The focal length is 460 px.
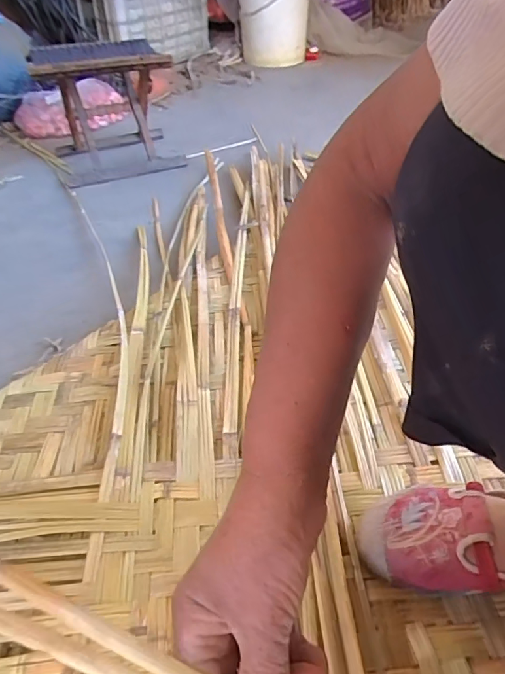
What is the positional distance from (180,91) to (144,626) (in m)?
1.59

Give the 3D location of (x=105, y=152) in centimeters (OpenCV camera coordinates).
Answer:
(-37.7, -47.3, 117.3)

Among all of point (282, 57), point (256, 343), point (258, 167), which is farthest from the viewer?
point (282, 57)

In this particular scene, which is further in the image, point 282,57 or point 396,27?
point 396,27

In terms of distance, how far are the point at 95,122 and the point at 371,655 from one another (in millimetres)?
1365

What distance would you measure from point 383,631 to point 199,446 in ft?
0.81

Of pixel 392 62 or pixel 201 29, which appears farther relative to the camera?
pixel 392 62

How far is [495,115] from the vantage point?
14.9 centimetres

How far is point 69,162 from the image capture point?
1.14 metres

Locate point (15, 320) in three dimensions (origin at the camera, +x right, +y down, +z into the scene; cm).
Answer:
(-37.2, -2.6, 71.5)

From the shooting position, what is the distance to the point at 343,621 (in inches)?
14.17

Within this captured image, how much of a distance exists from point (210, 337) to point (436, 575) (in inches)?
15.59

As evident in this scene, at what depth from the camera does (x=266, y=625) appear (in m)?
0.21

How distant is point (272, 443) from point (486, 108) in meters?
0.17

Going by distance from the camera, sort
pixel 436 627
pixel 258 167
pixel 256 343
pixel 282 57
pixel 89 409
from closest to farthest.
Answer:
pixel 436 627
pixel 89 409
pixel 256 343
pixel 258 167
pixel 282 57

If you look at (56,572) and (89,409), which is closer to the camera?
(56,572)

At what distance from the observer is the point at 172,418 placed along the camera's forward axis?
1.794 feet

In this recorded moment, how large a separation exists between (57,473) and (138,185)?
779 mm

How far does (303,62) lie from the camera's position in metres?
1.81

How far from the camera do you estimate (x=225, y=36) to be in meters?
1.86

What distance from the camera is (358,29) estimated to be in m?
1.86

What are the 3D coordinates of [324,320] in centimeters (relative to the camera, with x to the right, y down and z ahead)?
(4.2, -0.9, 26.2)

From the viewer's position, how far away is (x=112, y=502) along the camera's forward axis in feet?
1.50
